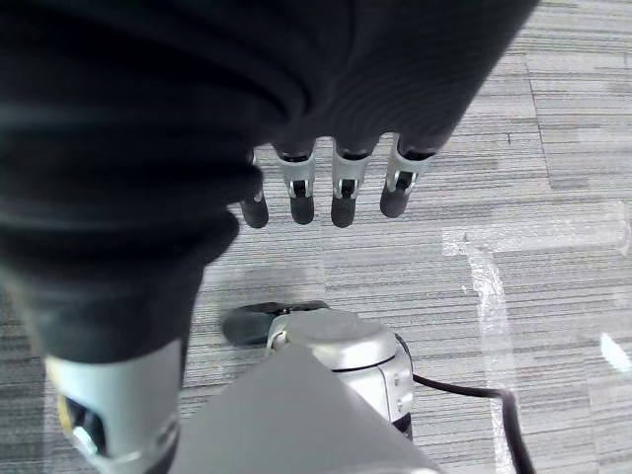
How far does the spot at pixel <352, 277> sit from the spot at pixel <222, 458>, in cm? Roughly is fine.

46 centimetres

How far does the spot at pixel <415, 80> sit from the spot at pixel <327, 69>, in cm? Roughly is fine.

3 centimetres

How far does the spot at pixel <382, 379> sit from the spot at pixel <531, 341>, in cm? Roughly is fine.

49 centimetres

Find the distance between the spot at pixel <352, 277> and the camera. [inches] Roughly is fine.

22 inches

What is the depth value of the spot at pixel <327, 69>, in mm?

74 millimetres

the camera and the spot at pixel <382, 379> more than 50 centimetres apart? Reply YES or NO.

NO

